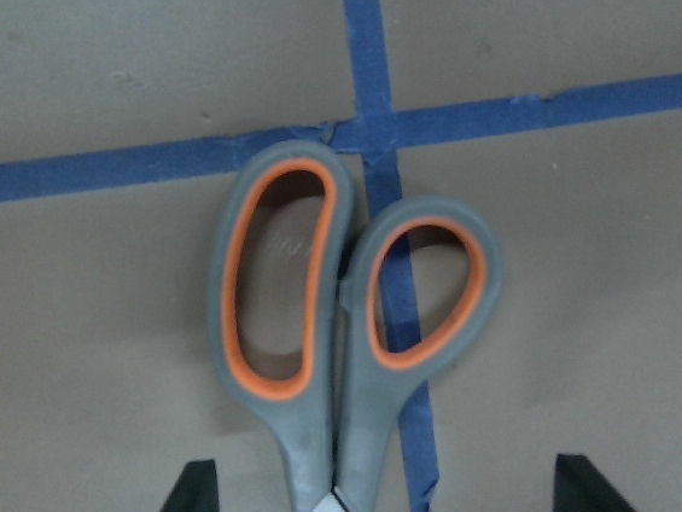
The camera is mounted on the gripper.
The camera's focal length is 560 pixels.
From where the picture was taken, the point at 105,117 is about 15.1 centimetres away.
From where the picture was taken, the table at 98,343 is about 15.5 centimetres away.
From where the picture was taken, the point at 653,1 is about 16.0 centimetres away.
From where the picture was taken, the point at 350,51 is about 15.5 centimetres away.
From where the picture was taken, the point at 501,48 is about 15.8 centimetres away.
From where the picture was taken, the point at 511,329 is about 16.5 centimetres away.
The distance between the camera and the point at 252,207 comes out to 15.4 centimetres.
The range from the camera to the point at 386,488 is 16.6 centimetres.
